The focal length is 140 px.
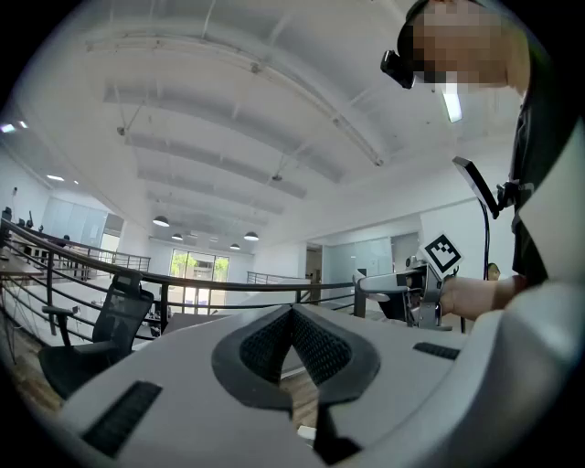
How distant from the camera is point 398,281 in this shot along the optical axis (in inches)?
6.69

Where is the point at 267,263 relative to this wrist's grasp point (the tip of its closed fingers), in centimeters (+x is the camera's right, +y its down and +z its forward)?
(-128.0, 123.7, 651.5)

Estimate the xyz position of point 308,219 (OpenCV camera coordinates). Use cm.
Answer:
(50.4, -58.9, 464.2)

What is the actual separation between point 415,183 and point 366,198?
113.8 cm

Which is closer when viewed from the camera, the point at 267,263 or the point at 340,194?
the point at 340,194

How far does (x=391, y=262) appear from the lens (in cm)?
410.0

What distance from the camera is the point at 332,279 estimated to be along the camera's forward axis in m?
5.776

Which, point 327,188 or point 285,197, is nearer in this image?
point 327,188

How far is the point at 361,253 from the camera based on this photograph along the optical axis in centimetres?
501.2

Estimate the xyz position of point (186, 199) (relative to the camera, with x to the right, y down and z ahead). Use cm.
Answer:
(-457.9, -161.9, 502.1)

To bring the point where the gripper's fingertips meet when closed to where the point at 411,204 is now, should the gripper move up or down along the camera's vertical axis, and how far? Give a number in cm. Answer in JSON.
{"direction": "up", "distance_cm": 69.6}

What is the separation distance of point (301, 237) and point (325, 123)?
3.370 metres

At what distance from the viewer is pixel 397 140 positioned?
2093 mm

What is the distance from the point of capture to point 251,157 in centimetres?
329.3

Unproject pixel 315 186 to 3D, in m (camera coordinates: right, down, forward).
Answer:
(0.733, -1.662, 4.395)

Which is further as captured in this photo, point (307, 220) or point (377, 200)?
point (307, 220)

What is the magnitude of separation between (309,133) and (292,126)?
37.8 cm

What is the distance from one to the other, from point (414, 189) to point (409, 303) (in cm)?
315.4

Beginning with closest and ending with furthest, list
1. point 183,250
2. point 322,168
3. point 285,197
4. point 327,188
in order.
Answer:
point 322,168
point 327,188
point 285,197
point 183,250

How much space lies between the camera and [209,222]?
6701 millimetres

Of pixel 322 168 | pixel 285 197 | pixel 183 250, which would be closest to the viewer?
pixel 322 168

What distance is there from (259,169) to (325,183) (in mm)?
2071

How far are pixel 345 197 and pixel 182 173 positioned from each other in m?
5.187

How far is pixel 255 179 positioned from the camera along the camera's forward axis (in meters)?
3.928

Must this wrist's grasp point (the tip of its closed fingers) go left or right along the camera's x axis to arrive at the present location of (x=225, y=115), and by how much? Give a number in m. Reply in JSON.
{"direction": "left", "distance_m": 1.334}

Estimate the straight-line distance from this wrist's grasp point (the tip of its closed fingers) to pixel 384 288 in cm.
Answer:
14.6

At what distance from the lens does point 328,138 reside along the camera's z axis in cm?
255.6
